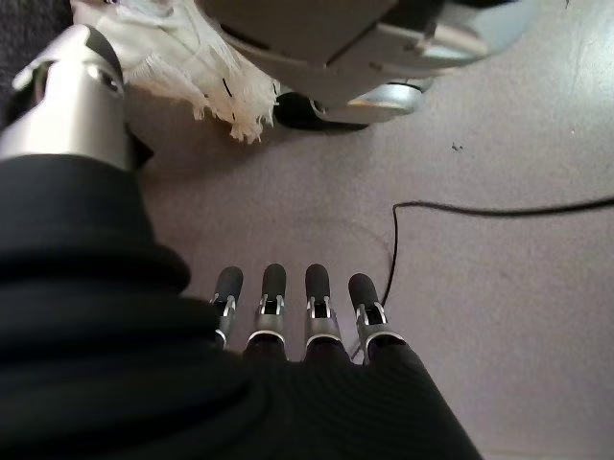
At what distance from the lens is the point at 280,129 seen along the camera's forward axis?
0.621 m

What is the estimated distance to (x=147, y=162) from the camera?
24.66 inches

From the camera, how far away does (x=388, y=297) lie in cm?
67.6

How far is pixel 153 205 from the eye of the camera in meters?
0.636

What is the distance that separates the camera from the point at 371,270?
66.5 centimetres

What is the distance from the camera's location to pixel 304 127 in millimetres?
619

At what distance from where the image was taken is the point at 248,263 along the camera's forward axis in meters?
0.661

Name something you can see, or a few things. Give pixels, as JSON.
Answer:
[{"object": "black cable", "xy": [498, 213]}]
